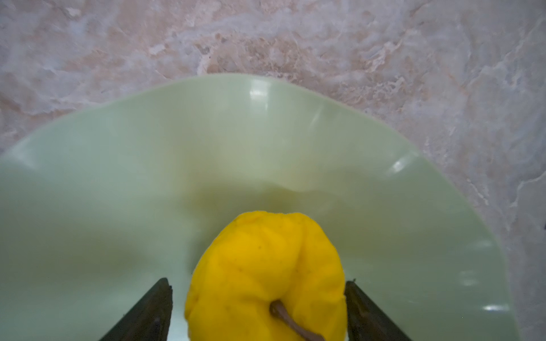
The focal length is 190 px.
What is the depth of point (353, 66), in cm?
14.8
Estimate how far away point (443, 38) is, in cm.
16.3
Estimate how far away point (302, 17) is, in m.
0.146
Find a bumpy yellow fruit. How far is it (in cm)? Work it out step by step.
Pixel: (266, 274)
Edge pixels: (192, 276), (344, 276)
Span in the image = 344 - 192 = 152 px
Actual span: about 6.3 cm
Depth = focal length * actual span / span in the image = 190 * 6.3 / 152 = 7.9 cm
